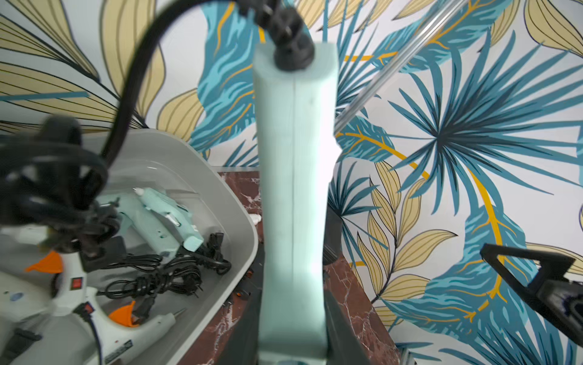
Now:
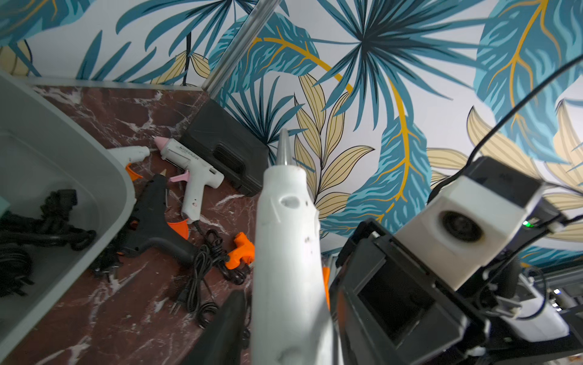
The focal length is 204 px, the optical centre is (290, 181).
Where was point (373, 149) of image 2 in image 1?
[455, 235]
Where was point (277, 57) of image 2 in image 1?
[355, 147]
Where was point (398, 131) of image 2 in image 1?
[485, 220]
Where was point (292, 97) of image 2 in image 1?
[368, 178]
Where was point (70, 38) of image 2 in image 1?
[229, 145]
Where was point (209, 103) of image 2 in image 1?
hidden
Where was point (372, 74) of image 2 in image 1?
[449, 164]
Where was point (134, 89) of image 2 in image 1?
[251, 171]
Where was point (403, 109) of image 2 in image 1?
[488, 199]
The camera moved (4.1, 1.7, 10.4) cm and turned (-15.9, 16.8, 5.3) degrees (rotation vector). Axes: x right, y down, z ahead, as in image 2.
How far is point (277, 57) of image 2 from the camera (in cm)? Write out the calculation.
In image 1: (355, 147)
Lens distortion: small, but non-square pixels can throw off triangulation
Depth by eye ≈ 63.4 cm
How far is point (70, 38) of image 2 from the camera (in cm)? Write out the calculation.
In image 1: (229, 145)
Lens distortion: small, but non-square pixels can throw off triangulation
Depth by eye ≈ 35.7 cm
